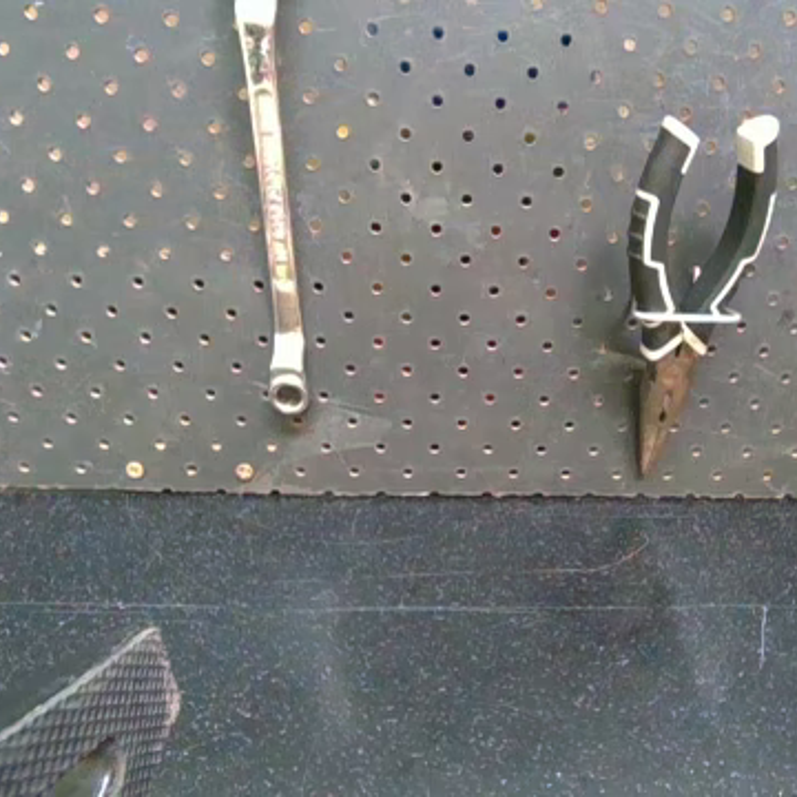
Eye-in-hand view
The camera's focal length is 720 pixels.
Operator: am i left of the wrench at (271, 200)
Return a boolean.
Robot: false
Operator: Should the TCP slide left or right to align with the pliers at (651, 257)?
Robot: right
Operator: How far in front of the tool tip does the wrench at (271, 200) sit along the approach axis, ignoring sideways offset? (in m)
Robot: 0.224
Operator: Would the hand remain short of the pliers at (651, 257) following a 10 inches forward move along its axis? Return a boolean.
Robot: false
